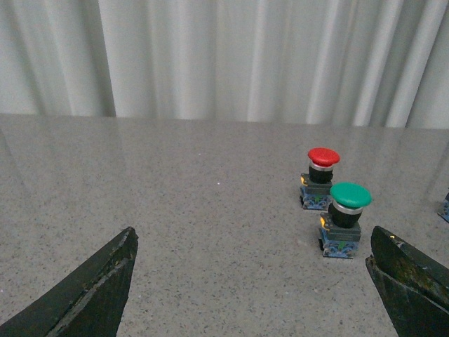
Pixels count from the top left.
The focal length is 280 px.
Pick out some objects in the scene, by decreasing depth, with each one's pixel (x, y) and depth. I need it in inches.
red push button: [326, 157]; 13.4 in
green push button: [347, 194]; 10.5 in

